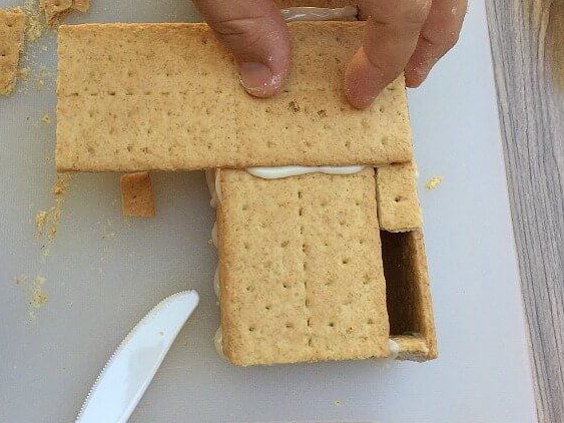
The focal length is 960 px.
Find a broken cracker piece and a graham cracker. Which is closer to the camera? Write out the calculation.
Broken cracker piece: at (3, 52), depth ~ 38.2 cm
Graham cracker: at (212, 106), depth ~ 34.1 cm
Compare the depths: 34.1 < 38.2
Closer to the camera: graham cracker
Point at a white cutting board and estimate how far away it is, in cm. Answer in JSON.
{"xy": [166, 254], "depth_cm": 37.3}
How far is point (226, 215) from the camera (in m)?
0.340
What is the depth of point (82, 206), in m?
0.374
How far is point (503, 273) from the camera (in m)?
0.381
